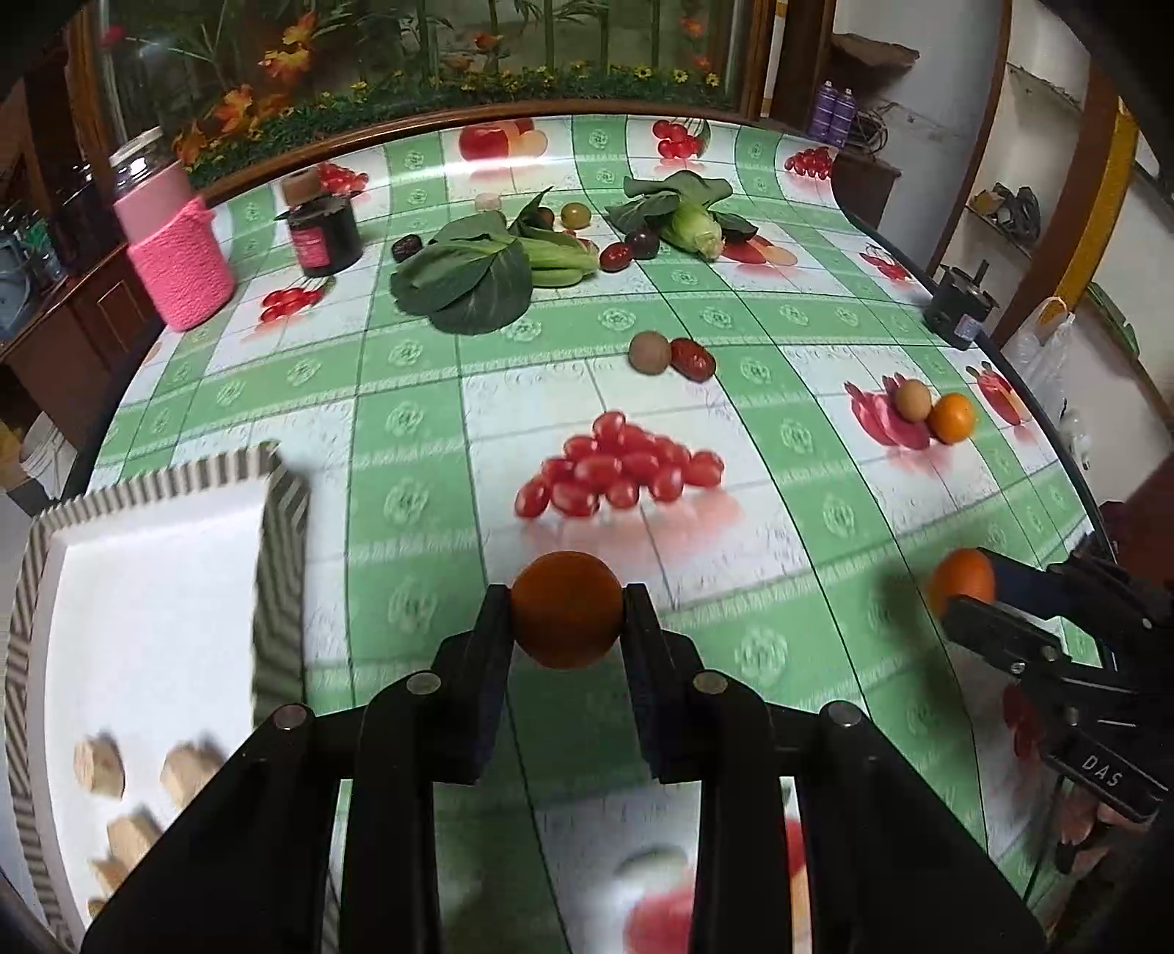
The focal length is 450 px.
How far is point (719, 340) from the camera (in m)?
0.257
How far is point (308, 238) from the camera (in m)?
0.273
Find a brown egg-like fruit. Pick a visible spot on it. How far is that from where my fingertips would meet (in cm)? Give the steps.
Where the fingertips would meet: pixel (564, 599), depth: about 13.1 cm
Brown egg-like fruit: pixel (564, 601), depth: about 10.8 cm
Forward = object depth - fingertip depth = 10.8 - 13.1 = -2.3 cm
Right of the fingertips: about 0.0 cm
Down from the fingertips: about -0.5 cm
Straight-line distance = sqrt(forward^2 + right^2 + down^2) = sqrt((-2.3)^2 + 0.0^2 + (-0.5)^2) = 2.4 cm
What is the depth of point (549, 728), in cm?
14.0
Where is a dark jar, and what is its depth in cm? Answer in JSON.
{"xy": [323, 230], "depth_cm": 27.2}
